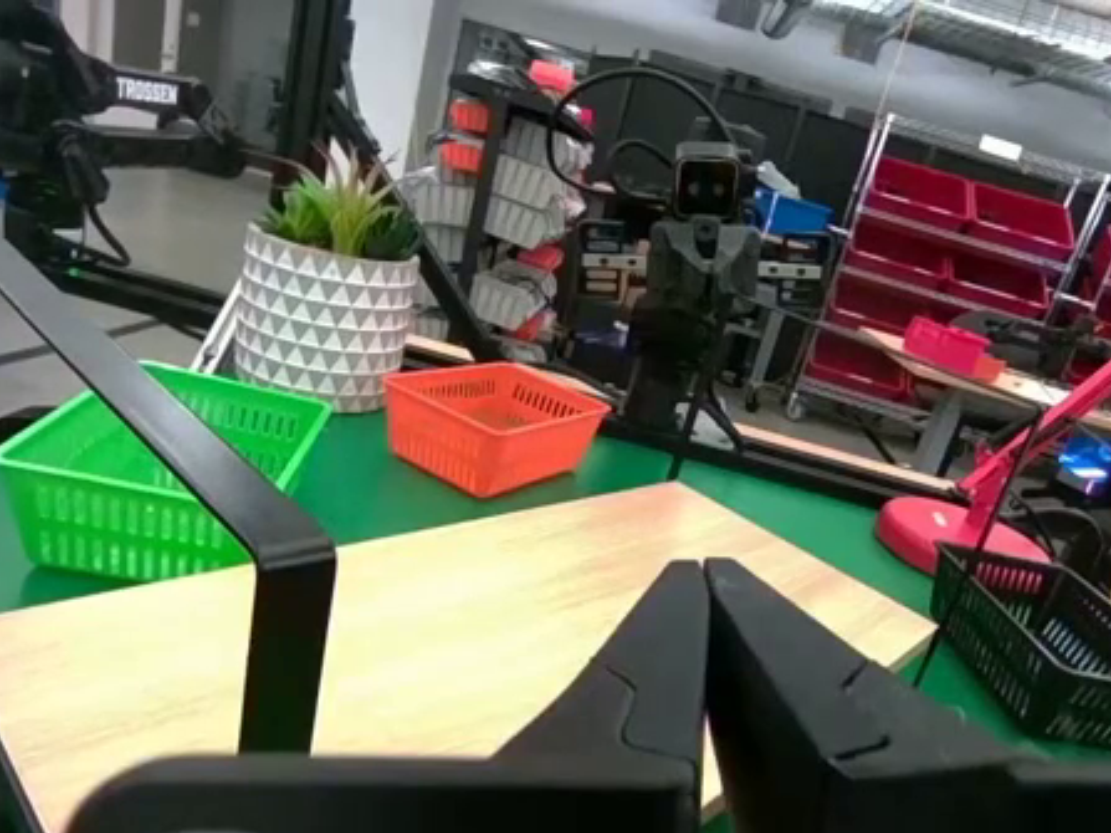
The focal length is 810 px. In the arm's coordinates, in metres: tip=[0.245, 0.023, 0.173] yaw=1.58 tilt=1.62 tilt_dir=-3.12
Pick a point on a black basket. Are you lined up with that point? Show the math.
Black basket: pixel (1094, 687)
Spot straight below the gripper: below the picture
Offset right in the picture ≈ 0.282 m
Offset up in the picture ≈ 0.265 m
Picture right, in the arm's axes = (cos(yaw), sin(yaw)) = (cos(1.58), sin(1.58)) = (-0.009, 1.000)
Picture up, in the arm's axes = (-sin(yaw), cos(yaw)) = (-1.000, -0.009)
Move = offset right × picture right + offset up × picture up = 0.282 × (-0.009, 1.000) + 0.265 × (-1.000, -0.009) = (-0.268, 0.280) m
Goal = tip + move = (0.245, 0.023) + (-0.268, 0.280) = (-0.023, 0.303) m
Distance to move = √((-0.268)² + 0.280²) = 0.388 m
Lined up (within 0.02 m)? 0.388 ≥ 0.02, so no
